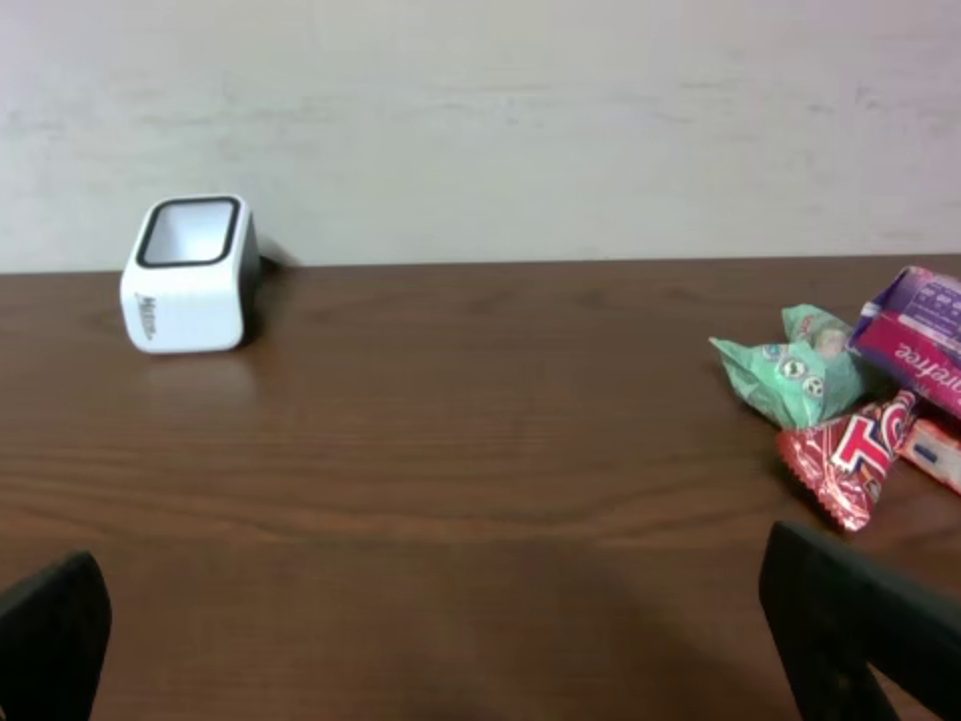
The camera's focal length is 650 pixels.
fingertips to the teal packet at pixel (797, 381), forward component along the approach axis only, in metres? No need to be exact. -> 0.26 metres.
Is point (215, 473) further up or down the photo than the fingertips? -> Up.
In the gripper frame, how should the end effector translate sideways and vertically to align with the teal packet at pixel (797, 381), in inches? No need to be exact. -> Right by 8 inches, down by 4 inches.
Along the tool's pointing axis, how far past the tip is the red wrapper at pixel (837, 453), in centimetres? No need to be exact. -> 19 centimetres.
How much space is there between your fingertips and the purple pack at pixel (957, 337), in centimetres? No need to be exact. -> 34 centimetres.
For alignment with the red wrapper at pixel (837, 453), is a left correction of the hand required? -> No.
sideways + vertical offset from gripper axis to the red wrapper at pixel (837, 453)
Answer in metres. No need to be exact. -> Right by 0.20 metres, down by 0.10 metres.
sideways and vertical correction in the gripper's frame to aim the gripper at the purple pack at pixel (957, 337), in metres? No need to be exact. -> Right by 0.26 metres, down by 0.05 metres.
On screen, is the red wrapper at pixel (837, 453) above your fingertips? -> Yes.
